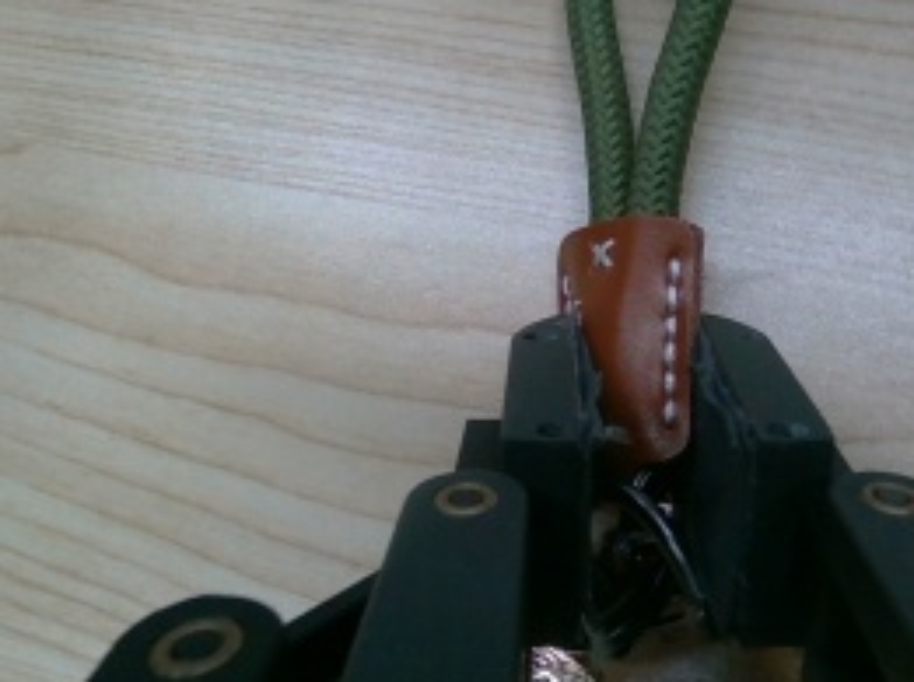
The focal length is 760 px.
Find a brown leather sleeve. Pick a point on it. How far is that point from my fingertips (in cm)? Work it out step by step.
Where the fingertips would meet: pixel (632, 397), depth ≈ 11.2 cm
Brown leather sleeve: pixel (628, 260), depth ≈ 8.7 cm
Ahead = object depth - fingertip depth = 8.7 - 11.2 = -2.5 cm
Right of the fingertips ≈ -0.2 cm
Down from the fingertips ≈ -1.7 cm
Distance = sqrt(ahead^2 + right^2 + down^2) = sqrt((-2.5)^2 + (-0.2)^2 + (-1.7)^2) = 3.0 cm
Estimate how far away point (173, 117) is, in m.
0.13
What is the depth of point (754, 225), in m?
0.11
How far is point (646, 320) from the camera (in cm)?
8.6
